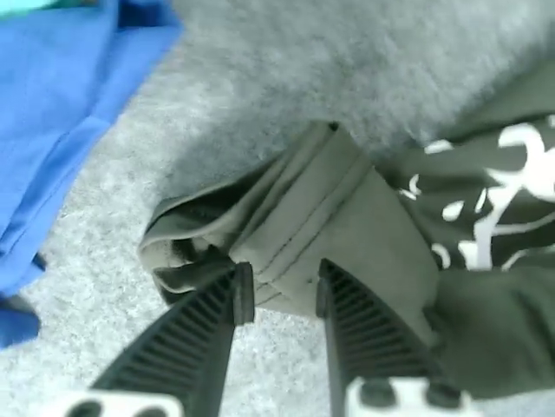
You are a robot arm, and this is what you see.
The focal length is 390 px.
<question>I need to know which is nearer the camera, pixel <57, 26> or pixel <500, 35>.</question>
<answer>Pixel <57, 26> is closer to the camera.</answer>
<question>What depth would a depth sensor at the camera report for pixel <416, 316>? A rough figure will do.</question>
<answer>159 mm.</answer>
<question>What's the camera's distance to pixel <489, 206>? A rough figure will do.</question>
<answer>I'd estimate 176 mm.</answer>
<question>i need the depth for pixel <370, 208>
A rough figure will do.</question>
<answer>Depth: 146 mm.</answer>
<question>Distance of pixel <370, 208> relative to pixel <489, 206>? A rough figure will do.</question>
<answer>Approximately 68 mm.</answer>
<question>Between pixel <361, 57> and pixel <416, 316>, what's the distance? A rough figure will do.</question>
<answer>108 mm or so.</answer>
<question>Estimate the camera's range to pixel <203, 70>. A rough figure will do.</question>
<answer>That's 164 mm.</answer>
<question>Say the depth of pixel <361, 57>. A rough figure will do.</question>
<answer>163 mm, roughly.</answer>
